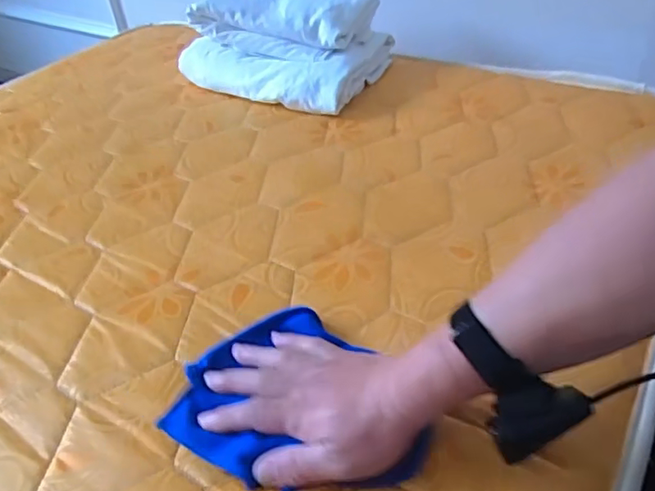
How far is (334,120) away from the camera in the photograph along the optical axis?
84.8 cm

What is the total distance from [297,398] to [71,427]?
197 millimetres

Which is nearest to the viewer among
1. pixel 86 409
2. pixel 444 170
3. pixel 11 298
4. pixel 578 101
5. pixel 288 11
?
pixel 86 409

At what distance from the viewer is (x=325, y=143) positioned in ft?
2.61

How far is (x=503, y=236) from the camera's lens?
61.1 cm

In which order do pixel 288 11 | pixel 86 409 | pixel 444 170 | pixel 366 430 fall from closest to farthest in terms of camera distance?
1. pixel 366 430
2. pixel 86 409
3. pixel 444 170
4. pixel 288 11

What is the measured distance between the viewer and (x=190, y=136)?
0.84 m

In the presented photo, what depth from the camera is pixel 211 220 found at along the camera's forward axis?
0.68 metres

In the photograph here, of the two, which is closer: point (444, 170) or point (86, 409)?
point (86, 409)

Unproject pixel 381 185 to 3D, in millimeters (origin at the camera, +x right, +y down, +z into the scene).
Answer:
(67, -74, 685)

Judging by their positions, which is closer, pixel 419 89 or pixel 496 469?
pixel 496 469

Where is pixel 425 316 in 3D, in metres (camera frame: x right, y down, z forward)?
(0.094, 0.068, 0.537)

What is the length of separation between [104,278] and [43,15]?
159.9 centimetres

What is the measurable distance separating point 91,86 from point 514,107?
0.72 metres

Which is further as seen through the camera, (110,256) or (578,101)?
(578,101)

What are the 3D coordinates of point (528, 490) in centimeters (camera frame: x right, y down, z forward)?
(14.6, 17.7, 41.3)

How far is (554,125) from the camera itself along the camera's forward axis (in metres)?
0.76

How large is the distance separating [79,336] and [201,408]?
0.18 metres

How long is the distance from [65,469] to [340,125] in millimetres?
578

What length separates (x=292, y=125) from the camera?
84.8 centimetres

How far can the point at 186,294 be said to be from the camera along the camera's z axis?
0.59 meters

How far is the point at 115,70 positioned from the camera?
3.515 feet

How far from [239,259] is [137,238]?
14.6 centimetres
